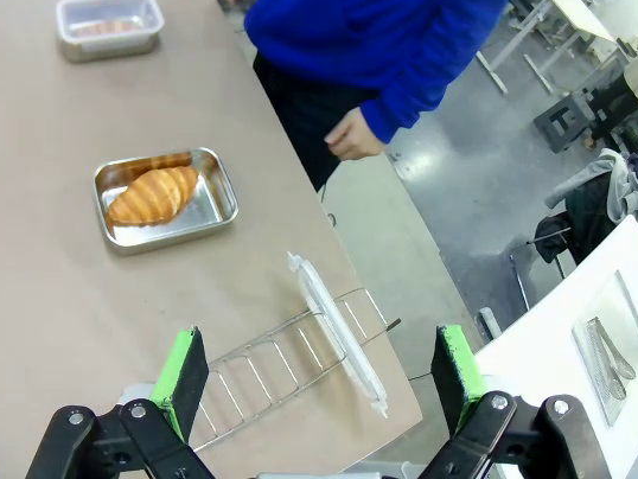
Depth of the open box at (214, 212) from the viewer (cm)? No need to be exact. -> 64 centimeters
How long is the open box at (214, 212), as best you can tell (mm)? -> 195 millimeters
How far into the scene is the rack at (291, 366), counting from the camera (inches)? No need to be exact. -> 22 inches
